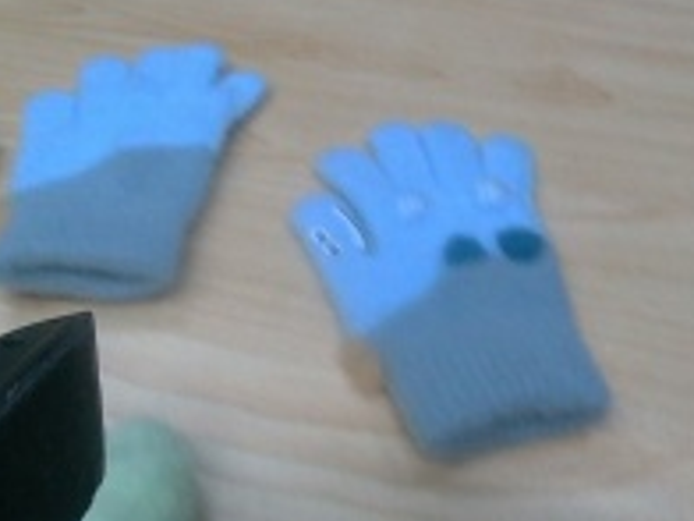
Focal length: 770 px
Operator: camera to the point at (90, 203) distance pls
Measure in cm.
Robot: 24.4 cm
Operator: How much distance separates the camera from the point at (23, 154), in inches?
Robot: 10.9 in
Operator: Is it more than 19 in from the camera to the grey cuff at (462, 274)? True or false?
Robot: false
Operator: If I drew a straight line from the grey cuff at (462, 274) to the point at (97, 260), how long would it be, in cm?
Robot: 10.8 cm
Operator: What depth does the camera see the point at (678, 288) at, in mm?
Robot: 248 mm
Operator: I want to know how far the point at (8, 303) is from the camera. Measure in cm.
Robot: 23.8 cm
